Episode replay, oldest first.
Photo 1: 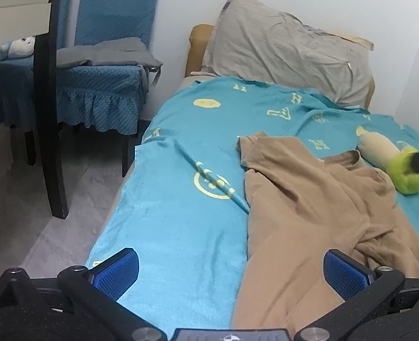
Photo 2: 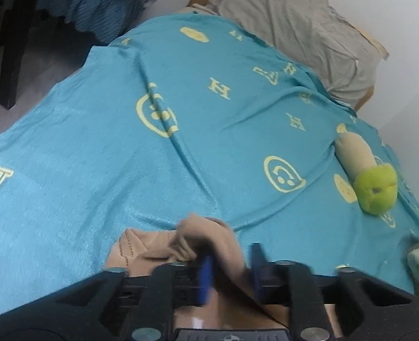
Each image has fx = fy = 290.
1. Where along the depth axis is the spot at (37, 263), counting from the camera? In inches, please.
about 6.3 inches
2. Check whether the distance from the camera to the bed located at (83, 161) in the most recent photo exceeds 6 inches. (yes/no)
yes
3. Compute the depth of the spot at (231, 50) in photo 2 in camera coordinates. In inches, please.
about 25.8 inches
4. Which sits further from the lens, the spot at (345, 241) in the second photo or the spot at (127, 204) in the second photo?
the spot at (345, 241) in the second photo
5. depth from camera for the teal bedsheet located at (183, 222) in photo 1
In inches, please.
about 13.7 inches
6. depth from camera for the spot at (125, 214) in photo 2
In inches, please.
about 8.8 inches
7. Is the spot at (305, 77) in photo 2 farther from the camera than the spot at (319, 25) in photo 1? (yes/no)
no
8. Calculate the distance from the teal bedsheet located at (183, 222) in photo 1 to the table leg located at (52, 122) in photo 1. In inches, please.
about 22.0 inches
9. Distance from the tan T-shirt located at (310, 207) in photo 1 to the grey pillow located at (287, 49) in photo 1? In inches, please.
about 31.9 inches
